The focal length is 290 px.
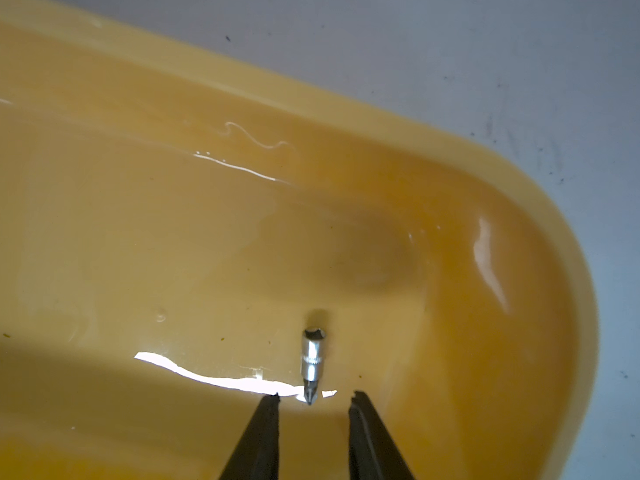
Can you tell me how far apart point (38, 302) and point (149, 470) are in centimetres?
8.5

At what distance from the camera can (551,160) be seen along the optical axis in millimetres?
126

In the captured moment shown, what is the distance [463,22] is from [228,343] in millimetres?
154

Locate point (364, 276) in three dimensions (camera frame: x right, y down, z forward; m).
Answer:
(0.019, 0.014, 0.124)

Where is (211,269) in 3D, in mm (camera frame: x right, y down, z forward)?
(-45, 11, 120)

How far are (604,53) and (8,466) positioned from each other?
11.52 inches

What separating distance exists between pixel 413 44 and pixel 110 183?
0.423 feet

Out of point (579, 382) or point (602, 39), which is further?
point (602, 39)

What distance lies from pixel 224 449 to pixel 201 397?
0.086 ft

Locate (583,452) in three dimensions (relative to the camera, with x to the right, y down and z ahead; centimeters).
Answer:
(13.2, 9.9, 15.0)

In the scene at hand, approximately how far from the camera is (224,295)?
0.12 m

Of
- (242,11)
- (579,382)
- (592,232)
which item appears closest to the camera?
(579,382)

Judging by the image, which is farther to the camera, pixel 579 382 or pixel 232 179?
pixel 232 179

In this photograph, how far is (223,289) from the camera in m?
0.12

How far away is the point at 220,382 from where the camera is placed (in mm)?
129

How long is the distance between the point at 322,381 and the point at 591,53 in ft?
0.55

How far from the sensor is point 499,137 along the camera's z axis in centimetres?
12.4

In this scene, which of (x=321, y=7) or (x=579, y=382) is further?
(x=321, y=7)

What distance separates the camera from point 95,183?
0.11 m

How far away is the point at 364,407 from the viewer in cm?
8.6

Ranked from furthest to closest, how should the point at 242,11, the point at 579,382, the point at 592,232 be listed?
the point at 592,232 → the point at 242,11 → the point at 579,382

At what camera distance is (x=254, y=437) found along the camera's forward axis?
0.245ft

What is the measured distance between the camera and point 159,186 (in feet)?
0.37
